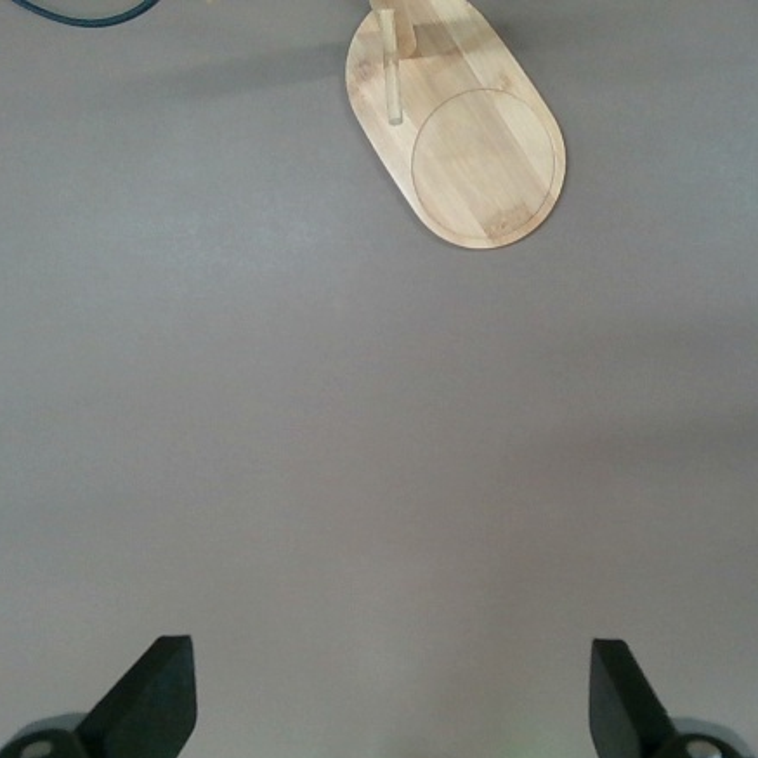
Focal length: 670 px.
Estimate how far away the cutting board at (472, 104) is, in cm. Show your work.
True span ≈ 13.5 cm
Opposite edges: (384, 164), (522, 71)
Apparent span = √((522 − 384)² + (164 − 71)²) = 166 px
Distance = focal length × true span / apparent span = 670 × 13.5 / 166 = 54.5 cm
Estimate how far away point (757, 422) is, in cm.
61.1
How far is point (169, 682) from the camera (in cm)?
13.7
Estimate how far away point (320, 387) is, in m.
0.622
